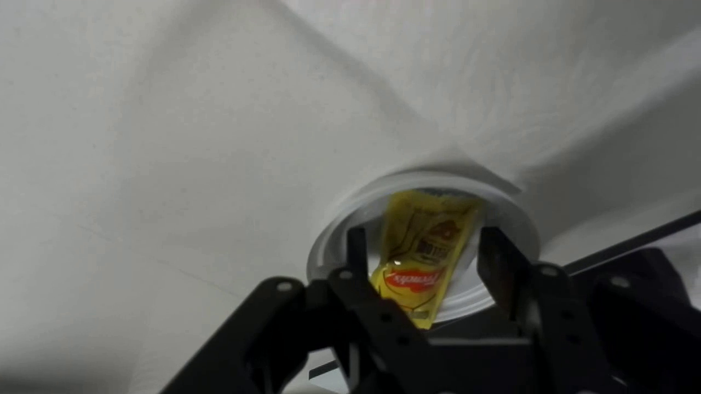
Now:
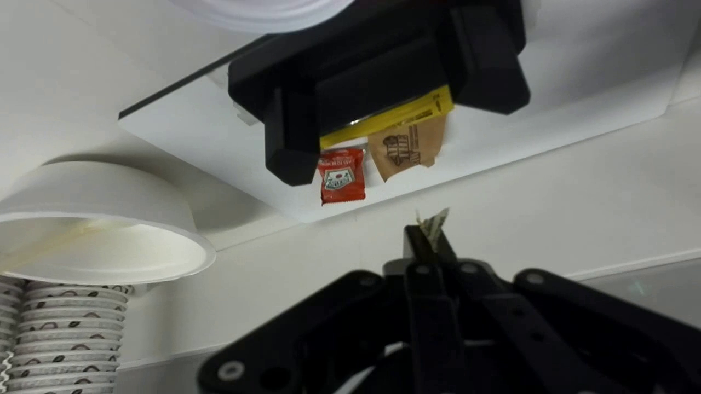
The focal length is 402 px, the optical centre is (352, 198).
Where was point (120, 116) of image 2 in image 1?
[309, 375]
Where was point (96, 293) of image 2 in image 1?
out of view
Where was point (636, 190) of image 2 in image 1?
out of view
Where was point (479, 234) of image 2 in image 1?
out of view
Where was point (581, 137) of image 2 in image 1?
out of view
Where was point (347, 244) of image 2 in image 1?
out of view
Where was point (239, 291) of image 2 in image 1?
out of view
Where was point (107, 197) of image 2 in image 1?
out of view
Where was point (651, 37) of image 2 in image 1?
out of view
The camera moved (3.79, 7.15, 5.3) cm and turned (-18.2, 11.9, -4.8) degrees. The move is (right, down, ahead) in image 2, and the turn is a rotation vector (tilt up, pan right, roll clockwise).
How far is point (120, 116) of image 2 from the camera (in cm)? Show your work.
In image 1: (309, 375)
Lens distortion: small
With the camera's turn undone = (309, 375) rotated by (18.2, -11.9, 4.8) degrees = (219, 234)
Disparity in y = 234 − 116 = 118 px
Pixels from centre = 234 − 198 = 36 px
Depth = (focal length × move down − pixels from centre × move ahead) / disparity = (402 × 7.15 − 36 × 5.3) / 118 = (2874.3 − 190.8) / 118 = 2683.5 / 118 = 22.7 cm
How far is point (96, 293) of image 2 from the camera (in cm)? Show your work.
In image 1: out of view, so can't triangulate
Estimated depth ≈ 38.1 cm
